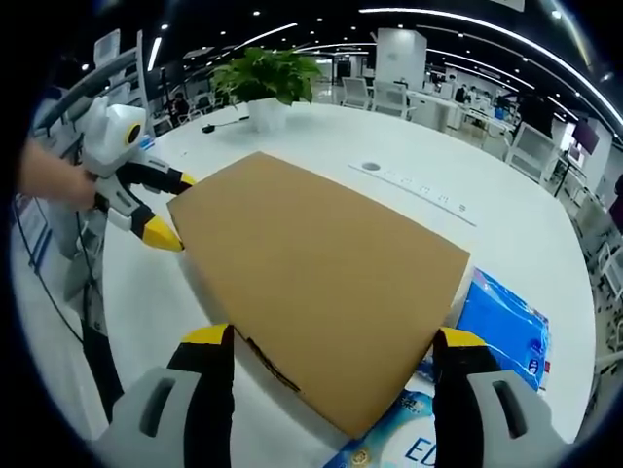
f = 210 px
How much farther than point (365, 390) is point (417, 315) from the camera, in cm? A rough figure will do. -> 3 centimeters.
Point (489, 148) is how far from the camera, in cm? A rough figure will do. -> 183 centimeters.
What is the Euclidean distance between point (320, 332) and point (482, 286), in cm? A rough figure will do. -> 15 centimeters.
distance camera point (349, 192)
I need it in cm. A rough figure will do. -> 19 centimeters.
